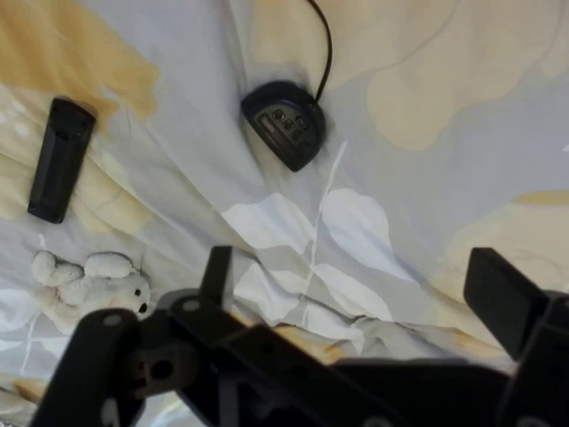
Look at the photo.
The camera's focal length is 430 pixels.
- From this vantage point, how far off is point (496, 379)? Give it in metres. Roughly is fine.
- around 0.09 m
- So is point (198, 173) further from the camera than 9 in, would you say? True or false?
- true
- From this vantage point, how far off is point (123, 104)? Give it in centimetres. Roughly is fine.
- around 49 cm
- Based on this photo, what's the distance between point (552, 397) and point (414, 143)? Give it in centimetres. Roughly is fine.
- around 46 cm
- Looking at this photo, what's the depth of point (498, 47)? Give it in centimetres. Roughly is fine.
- around 45 cm
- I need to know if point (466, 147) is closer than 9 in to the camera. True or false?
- false
